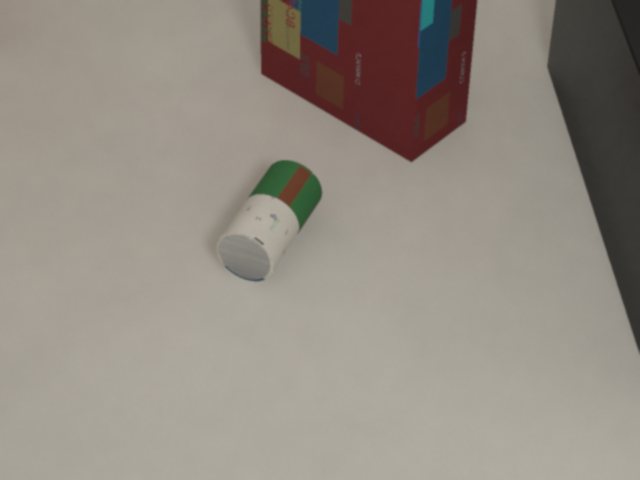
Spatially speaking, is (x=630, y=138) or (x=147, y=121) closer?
(x=630, y=138)

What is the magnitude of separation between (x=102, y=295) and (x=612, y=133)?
0.22 meters

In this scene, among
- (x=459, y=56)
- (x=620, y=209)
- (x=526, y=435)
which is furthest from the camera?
(x=459, y=56)

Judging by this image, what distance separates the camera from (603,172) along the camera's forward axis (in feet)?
2.49

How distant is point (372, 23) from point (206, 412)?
7.40 inches

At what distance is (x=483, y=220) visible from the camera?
77.7cm

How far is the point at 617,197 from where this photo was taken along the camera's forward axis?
739mm

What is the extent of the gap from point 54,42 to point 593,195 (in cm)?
26.9

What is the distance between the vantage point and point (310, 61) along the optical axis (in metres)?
0.81

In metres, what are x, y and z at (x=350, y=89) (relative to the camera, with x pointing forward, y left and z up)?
(0.806, -0.014, 0.067)

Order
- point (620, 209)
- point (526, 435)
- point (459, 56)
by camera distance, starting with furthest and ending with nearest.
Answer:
point (459, 56)
point (620, 209)
point (526, 435)

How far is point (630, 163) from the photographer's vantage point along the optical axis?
2.349ft

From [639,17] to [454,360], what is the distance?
6.12 inches

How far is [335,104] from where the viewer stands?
0.82 meters

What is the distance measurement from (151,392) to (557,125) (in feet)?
0.79

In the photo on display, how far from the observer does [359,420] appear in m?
0.69

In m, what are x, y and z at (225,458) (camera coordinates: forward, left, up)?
(0.679, 0.036, -0.082)

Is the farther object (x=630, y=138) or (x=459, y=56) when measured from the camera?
(x=459, y=56)

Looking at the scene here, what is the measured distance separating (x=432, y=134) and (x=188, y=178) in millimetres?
110

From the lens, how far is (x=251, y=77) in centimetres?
84.6

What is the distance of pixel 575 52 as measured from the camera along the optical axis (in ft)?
2.61

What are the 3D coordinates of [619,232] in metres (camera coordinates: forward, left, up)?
(0.740, -0.123, 0.003)

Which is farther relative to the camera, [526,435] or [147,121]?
[147,121]
